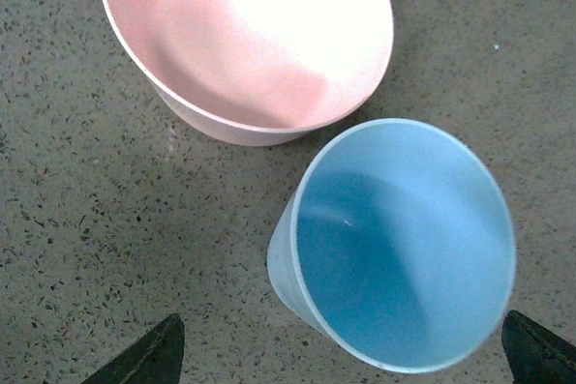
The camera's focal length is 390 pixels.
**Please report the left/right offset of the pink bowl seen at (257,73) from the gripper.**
Left 3.5 centimetres.

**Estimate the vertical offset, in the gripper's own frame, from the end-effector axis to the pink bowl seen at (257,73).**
Up 4.5 centimetres.

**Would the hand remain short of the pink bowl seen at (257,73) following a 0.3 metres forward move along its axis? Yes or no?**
No.

